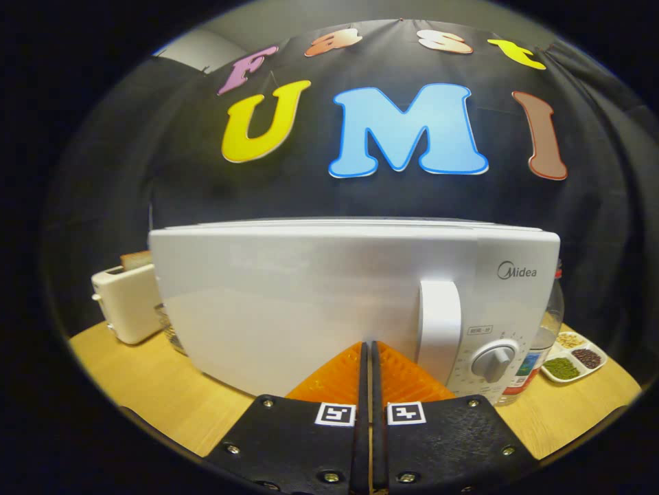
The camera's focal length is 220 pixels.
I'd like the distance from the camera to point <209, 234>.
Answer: 160 millimeters
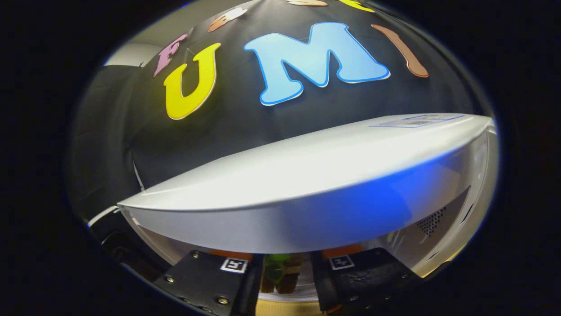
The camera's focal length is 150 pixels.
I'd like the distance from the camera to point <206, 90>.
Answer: 372 millimeters
